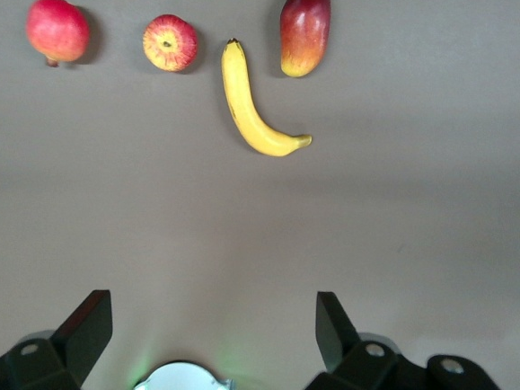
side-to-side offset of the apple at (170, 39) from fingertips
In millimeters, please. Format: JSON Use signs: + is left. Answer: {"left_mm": 75}
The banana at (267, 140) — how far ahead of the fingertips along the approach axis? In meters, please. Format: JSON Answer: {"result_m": 0.357}
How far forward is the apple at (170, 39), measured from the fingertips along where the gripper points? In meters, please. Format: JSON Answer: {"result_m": 0.305}
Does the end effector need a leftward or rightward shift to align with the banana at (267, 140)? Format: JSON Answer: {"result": "right"}
